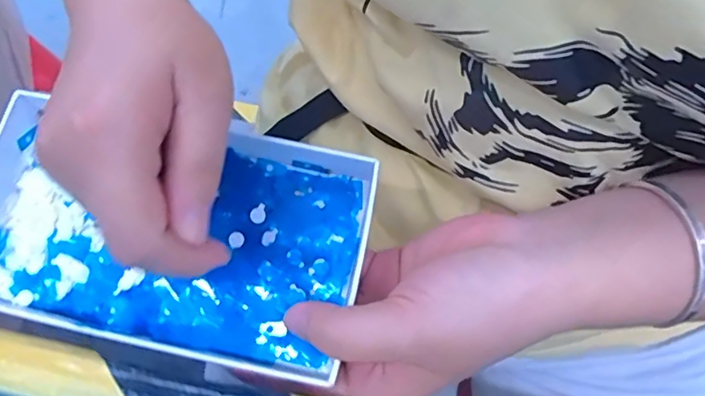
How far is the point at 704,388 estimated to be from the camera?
0.360 meters

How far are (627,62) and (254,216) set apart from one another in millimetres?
163

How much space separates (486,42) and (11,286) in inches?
9.04

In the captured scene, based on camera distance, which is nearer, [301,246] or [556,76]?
[556,76]

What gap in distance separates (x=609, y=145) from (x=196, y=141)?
0.589ft

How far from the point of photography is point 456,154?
271 millimetres

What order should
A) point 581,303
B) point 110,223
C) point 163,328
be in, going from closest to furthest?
point 110,223 < point 581,303 < point 163,328

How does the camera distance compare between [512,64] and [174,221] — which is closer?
[174,221]

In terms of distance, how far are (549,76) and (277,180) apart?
4.96 inches

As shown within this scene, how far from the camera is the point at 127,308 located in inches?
9.25

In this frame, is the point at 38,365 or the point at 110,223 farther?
the point at 38,365

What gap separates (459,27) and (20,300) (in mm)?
221

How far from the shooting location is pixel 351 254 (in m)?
0.247

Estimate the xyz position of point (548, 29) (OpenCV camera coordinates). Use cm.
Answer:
(7.0, -6.1, 20.0)

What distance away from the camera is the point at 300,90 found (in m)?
0.367

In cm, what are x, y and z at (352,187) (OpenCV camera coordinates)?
(-0.1, -0.5, 25.8)

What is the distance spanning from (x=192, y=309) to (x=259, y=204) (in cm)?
5.7

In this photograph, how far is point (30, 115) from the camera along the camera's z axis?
0.254 m

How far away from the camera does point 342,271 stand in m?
0.245

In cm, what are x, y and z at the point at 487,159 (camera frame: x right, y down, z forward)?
(6.5, -1.8, 26.6)

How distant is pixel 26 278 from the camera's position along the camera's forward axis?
23.5cm

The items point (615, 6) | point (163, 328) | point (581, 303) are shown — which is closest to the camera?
point (615, 6)

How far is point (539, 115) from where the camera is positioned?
245 mm
